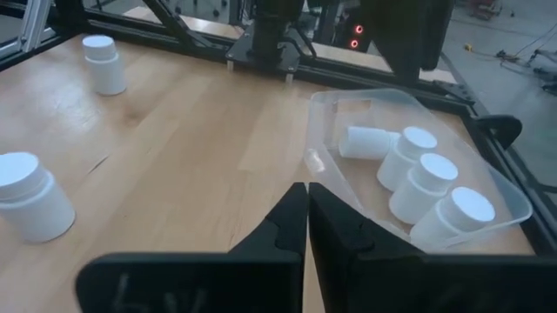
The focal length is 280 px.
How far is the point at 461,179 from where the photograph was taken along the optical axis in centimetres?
29.9

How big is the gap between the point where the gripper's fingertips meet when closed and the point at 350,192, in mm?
157

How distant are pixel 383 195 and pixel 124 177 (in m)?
0.286

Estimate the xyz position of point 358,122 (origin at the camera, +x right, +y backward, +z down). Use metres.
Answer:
(0.120, -0.422, -0.050)

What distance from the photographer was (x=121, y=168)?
302mm

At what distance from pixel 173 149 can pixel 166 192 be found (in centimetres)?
6.4

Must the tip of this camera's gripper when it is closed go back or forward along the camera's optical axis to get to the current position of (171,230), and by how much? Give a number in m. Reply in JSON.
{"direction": "forward", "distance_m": 0.148}

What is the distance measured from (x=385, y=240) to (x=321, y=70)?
47.2 cm

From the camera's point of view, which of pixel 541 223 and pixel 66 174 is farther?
pixel 541 223

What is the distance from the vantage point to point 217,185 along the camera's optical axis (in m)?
0.302

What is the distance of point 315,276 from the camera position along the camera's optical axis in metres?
0.245

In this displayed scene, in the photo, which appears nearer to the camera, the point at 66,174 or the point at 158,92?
the point at 66,174

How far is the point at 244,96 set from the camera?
0.436 m

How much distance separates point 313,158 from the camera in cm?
33.0

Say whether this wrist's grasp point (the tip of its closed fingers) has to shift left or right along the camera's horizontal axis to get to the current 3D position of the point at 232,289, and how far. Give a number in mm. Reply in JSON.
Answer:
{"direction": "left", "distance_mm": 16}

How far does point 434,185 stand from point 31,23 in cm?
61.3

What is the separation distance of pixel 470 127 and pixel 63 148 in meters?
0.571

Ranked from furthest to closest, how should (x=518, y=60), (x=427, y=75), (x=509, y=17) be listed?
1. (x=509, y=17)
2. (x=518, y=60)
3. (x=427, y=75)

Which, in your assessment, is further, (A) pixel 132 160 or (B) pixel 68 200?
(A) pixel 132 160

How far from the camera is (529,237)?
0.310 meters

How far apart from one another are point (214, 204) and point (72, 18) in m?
0.472

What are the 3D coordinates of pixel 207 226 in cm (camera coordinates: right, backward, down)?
(-6.6, -26.6, 6.7)

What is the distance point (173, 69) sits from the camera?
46.4 centimetres

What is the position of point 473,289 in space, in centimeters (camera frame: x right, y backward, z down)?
(2.4, -3.5, 1.7)

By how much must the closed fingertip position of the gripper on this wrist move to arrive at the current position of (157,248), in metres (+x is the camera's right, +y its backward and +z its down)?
(-0.115, -0.135, 0.062)

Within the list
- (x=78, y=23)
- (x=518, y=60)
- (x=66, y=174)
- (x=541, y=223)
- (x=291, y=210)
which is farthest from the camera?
(x=518, y=60)

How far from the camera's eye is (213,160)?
328mm
